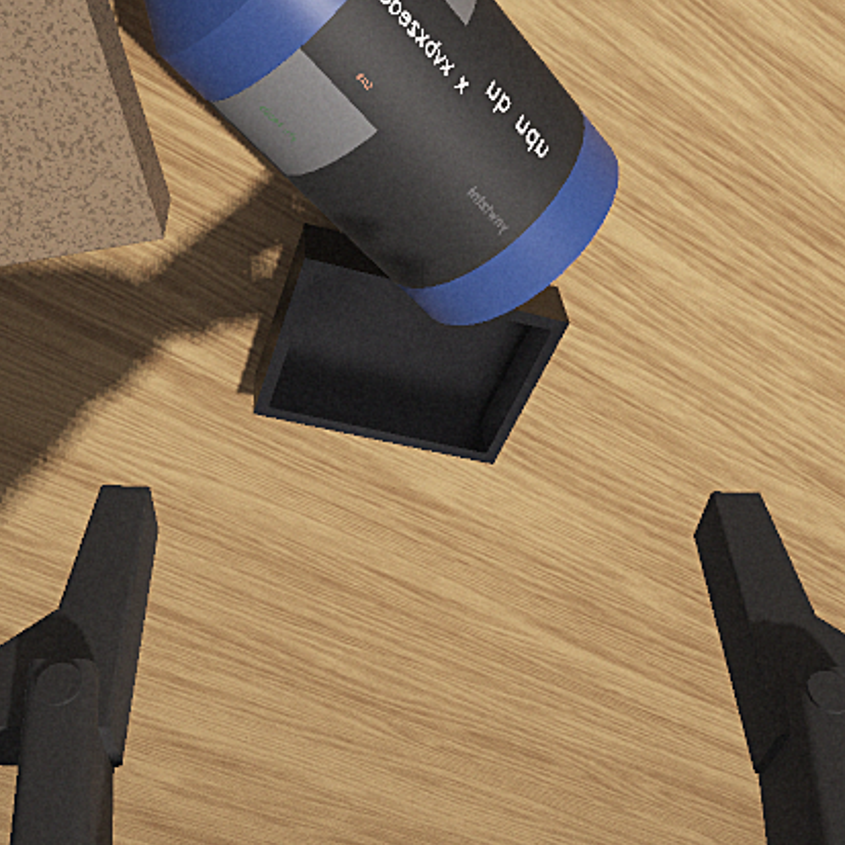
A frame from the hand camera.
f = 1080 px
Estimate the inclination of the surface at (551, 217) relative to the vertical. 61 deg
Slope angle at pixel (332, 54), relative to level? 8 deg
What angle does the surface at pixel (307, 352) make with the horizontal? 0 deg
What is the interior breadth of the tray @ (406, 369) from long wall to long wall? 2.0 in
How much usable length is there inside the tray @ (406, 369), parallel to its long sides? 2.8 in
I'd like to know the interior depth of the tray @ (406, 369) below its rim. 0.6 in
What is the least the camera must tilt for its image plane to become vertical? 49 deg
